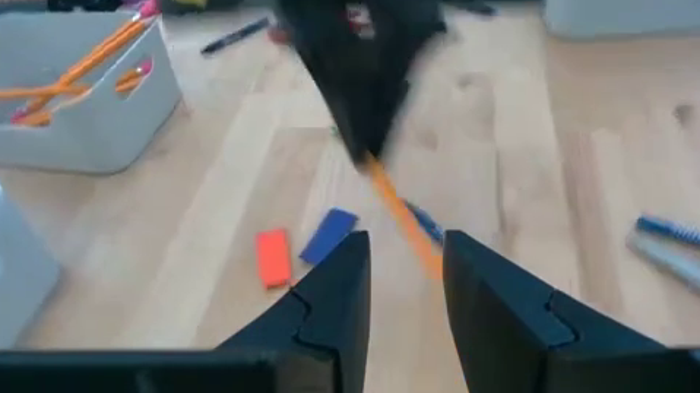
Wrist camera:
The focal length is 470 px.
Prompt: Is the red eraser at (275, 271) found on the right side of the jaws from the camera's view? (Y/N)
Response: N

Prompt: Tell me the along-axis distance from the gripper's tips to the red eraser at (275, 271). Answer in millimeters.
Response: 177 mm more.

